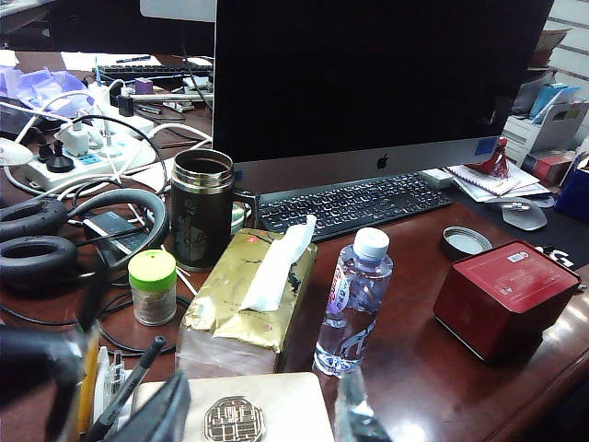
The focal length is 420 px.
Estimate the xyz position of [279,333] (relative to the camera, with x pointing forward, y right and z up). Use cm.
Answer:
(40.7, -2.0, -11.1)

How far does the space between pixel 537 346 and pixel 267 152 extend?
0.470m

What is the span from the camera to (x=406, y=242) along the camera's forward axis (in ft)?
2.448

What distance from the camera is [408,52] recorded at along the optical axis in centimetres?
65.9

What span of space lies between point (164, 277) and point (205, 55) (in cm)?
79.3

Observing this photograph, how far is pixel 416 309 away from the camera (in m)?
0.602

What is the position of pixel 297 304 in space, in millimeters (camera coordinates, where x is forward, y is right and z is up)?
(476, -2, -97)

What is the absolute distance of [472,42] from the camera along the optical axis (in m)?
0.718

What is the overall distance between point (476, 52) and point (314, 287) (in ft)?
1.645

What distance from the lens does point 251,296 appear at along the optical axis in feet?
1.384

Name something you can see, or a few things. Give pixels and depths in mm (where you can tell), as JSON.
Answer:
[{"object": "water bottle", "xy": [354, 298]}, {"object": "monitor", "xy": [368, 74], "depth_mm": 644}, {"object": "beige box lid", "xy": [276, 397], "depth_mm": 347}, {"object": "black pen", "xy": [129, 379]}, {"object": "tissue pack", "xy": [244, 290], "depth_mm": 441}, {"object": "keyboard", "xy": [354, 203], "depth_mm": 806}]

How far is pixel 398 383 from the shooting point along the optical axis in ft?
1.609

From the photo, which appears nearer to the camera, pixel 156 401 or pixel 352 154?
pixel 156 401

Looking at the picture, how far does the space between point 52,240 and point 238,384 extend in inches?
13.28

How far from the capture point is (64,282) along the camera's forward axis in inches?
20.85

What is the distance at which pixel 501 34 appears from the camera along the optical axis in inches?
29.10

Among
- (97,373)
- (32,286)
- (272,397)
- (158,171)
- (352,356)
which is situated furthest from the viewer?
(158,171)

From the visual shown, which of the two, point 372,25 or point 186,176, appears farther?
point 372,25
